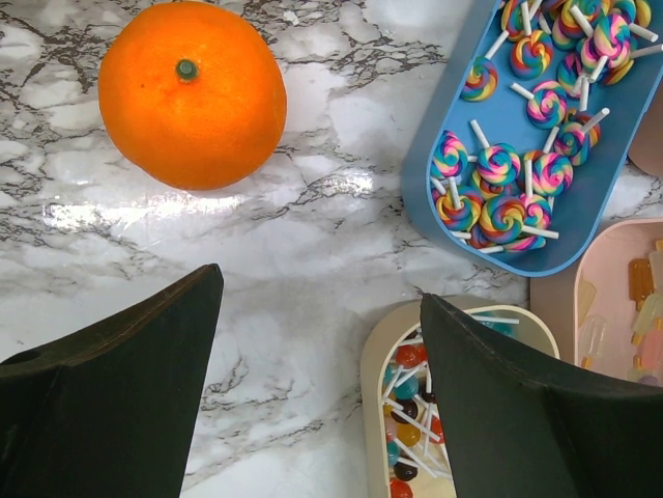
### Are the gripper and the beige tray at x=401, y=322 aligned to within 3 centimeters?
no

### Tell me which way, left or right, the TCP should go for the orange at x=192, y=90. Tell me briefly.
Confirmed: left.

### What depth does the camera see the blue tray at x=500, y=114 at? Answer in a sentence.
It's about 23.6 centimeters away.

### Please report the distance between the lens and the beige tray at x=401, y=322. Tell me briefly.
Somewhere near 20.8 centimeters.

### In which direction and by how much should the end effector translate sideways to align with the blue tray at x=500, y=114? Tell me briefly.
Approximately 10.4 centimeters right.

